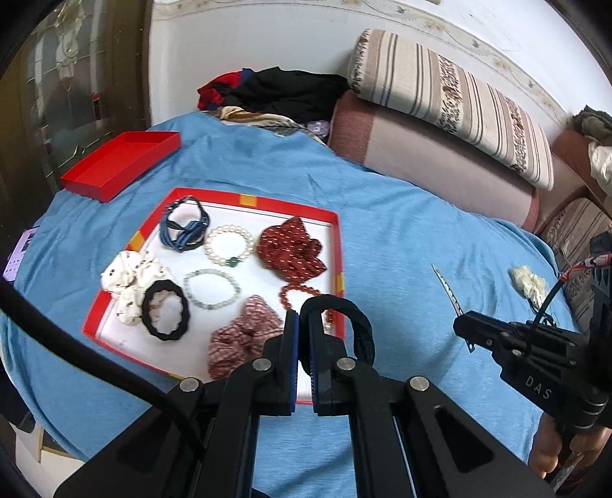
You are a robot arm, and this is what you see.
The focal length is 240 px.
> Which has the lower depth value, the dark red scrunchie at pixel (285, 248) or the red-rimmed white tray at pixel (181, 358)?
the red-rimmed white tray
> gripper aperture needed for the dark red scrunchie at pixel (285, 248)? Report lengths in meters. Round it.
0.08 meters
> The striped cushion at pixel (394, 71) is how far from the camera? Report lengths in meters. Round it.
0.41 meters
